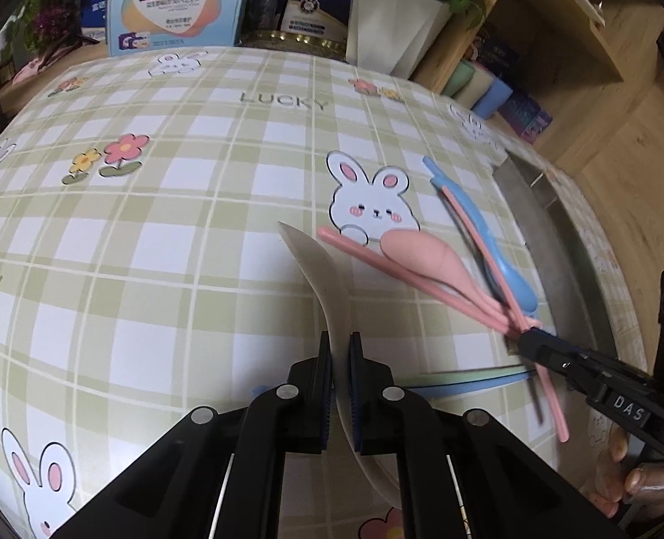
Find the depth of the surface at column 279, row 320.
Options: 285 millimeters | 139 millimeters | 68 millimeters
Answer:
139 millimeters
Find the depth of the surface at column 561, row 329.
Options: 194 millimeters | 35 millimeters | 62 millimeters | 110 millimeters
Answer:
194 millimeters
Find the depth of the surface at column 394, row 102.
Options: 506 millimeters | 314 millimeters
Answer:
314 millimeters
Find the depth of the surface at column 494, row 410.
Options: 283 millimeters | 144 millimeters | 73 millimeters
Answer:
144 millimeters
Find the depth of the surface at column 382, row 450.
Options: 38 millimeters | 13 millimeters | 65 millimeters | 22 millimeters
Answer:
65 millimeters
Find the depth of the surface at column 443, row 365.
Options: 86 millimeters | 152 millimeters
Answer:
152 millimeters
